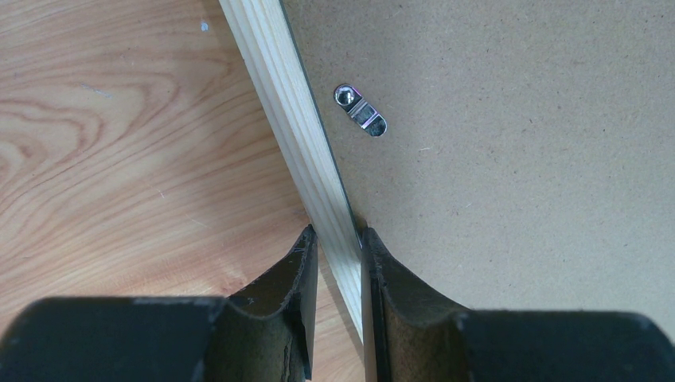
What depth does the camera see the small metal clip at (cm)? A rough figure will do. 13 cm.
